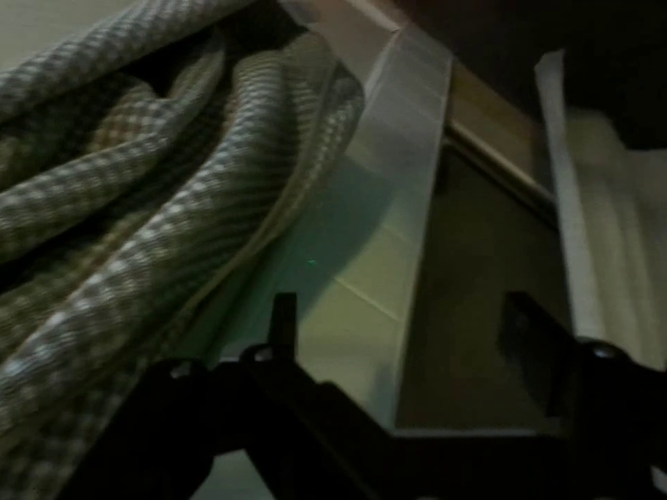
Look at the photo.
Q: Tell me the distance from the viewpoint to the point at [87, 117].
A: 26.2 centimeters
Q: What's the as-the-crow-flies distance from the point at [295, 92] to the point at [361, 283]?
A: 17.0 centimeters
Q: Need to know the nearer one: the point at [412, 148] or the point at [295, 92].
A: the point at [295, 92]
Q: Between the point at [399, 167] and the point at [570, 212], what's closest to the camera?
A: the point at [570, 212]
Q: Estimate the distance between the camera and the point at [361, 283].
A: 44.7 centimeters
Q: Calculate the distance from the point at [10, 103] to the point at [87, 117].
A: 4.7 centimeters
Q: Let me know the depth of the point at [10, 103].
A: 21.7 centimeters
